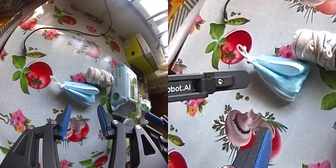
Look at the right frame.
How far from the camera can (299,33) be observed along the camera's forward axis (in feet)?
0.84

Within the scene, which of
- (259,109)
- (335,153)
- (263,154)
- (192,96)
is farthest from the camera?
(259,109)

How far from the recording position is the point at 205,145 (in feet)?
1.04

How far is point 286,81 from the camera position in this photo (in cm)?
25.9

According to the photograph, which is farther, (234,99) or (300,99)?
(234,99)

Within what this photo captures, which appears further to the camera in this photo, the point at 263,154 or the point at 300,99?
the point at 300,99

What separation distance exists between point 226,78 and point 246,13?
0.727 ft

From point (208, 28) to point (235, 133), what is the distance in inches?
9.03

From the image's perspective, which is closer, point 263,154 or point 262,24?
point 263,154

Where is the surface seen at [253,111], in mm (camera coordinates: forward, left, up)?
(293, -2, -41)

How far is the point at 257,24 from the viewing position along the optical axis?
1.126 feet

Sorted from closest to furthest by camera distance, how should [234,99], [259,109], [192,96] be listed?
[192,96]
[259,109]
[234,99]

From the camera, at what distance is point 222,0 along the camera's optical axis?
1.329 ft

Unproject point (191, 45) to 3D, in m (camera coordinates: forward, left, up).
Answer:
(0.410, 0.134, 0.081)

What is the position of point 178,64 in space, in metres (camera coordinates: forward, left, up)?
(0.417, 0.166, 0.042)

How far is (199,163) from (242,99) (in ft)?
0.45

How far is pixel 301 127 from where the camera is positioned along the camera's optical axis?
9.90 inches

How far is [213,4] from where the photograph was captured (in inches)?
15.98

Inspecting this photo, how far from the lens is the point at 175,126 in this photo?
1.200ft

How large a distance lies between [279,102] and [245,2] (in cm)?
22.3

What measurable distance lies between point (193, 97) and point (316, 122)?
16.7 centimetres

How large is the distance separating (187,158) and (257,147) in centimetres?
27.4

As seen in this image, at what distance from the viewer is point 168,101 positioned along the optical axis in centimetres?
13.2
